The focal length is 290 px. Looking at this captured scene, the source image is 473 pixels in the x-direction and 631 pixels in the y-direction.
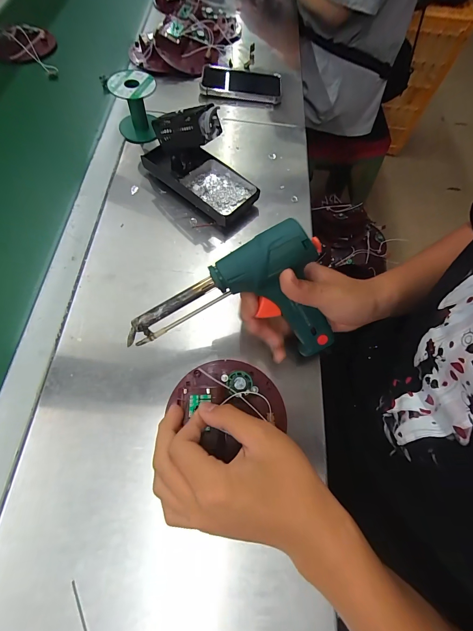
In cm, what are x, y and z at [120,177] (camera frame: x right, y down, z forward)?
(-17.4, -20.7, 43.6)

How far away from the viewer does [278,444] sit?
225mm

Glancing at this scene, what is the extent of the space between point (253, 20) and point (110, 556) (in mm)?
1089

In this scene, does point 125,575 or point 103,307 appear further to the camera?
point 103,307

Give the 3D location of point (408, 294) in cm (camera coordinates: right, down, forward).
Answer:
(18.6, -2.3, 31.4)

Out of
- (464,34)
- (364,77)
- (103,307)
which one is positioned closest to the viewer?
(103,307)

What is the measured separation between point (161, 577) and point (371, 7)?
0.995 m

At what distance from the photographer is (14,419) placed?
28.8 centimetres

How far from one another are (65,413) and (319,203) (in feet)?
5.308

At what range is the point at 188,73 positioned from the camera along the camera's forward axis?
0.553 m

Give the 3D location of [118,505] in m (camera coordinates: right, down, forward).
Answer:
(-0.108, 0.173, 0.265)

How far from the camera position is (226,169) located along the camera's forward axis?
43.1 centimetres

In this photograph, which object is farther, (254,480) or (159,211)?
(159,211)

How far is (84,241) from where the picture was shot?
381mm

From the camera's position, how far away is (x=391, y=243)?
248.0 centimetres

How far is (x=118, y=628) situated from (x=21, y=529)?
0.114m

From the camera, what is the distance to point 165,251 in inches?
15.20

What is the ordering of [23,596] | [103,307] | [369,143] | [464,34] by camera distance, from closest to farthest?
[23,596] < [103,307] < [369,143] < [464,34]

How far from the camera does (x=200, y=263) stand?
0.378m

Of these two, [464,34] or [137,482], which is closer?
[137,482]

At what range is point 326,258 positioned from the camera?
2.656 ft

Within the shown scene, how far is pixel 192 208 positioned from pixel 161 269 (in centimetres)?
10.7

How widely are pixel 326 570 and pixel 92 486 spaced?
20.8 centimetres
